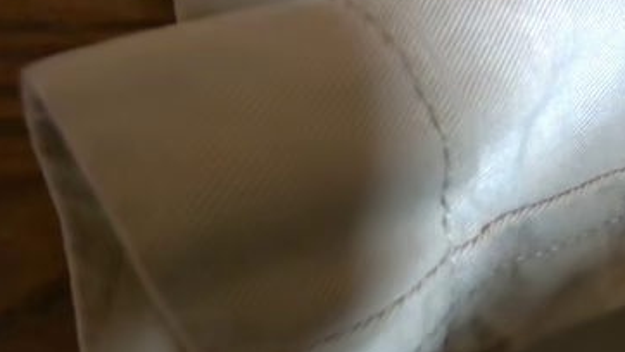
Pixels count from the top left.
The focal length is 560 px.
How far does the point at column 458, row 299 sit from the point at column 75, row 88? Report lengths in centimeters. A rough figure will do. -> approximately 6 cm
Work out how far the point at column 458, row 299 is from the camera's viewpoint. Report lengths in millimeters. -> approximately 91 mm
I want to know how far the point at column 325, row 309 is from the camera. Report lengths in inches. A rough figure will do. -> approximately 3 in
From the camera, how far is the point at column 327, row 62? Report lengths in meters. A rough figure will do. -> approximately 0.08 m
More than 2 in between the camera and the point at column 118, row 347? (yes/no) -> yes
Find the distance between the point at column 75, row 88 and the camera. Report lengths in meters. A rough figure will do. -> approximately 0.07 m
